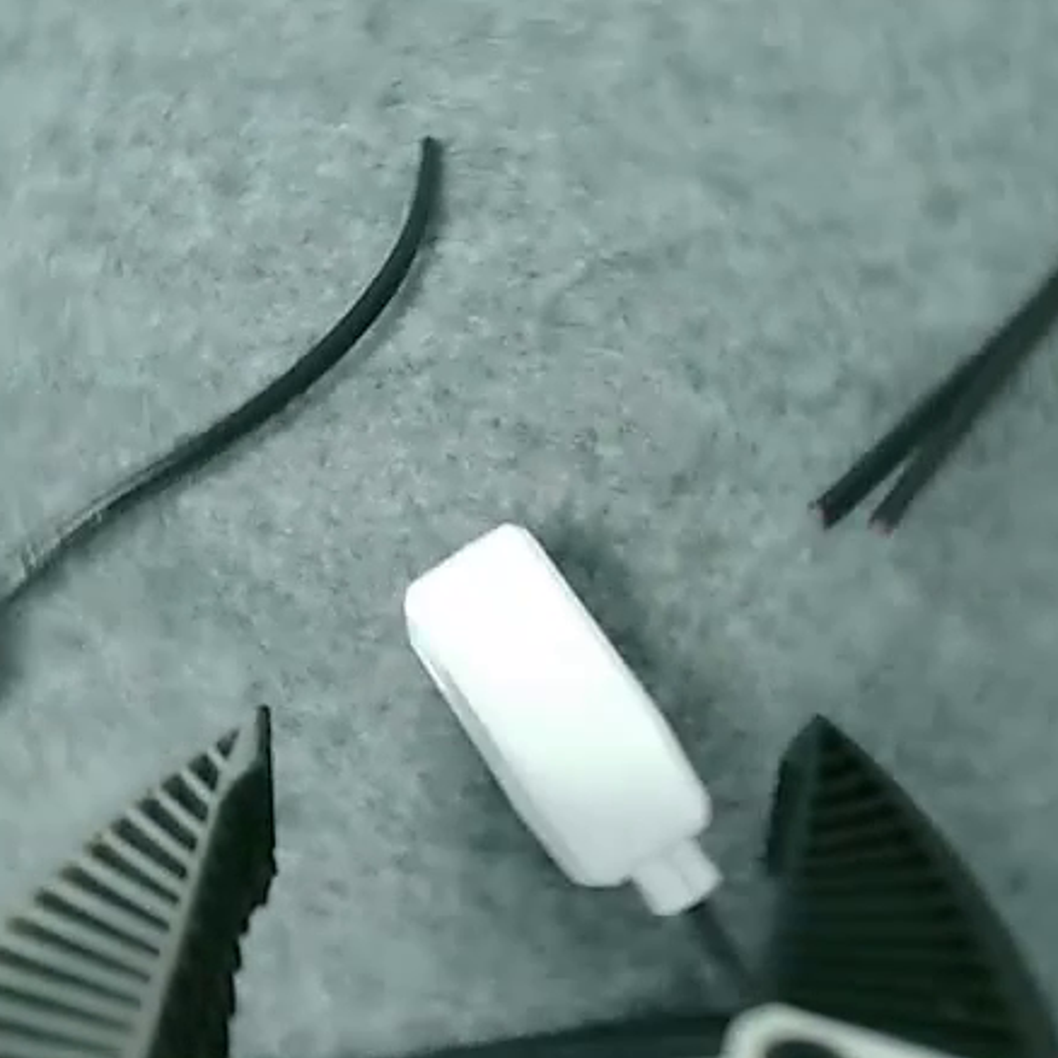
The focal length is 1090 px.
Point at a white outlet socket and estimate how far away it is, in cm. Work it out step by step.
Position in the image: (559, 706)
Endpoints: (452, 557), (688, 911)
Apparent span = sqrt((688 - 452)^2 + (911 - 557)^2) = 425 px
True span: about 5.9 cm
Distance = focal length * true span / apparent span = 1090 * 5.9 / 425 = 15.1 cm
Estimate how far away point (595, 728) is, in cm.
15.0
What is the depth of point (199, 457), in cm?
20.5
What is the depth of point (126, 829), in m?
0.103
